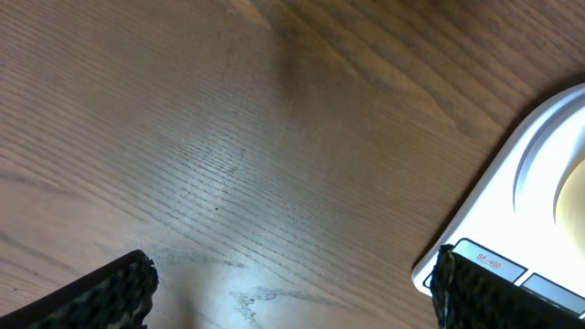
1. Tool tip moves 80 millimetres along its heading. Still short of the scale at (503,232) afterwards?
Yes.
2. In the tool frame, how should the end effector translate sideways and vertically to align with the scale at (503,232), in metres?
right: 0.165, then down: 0.077
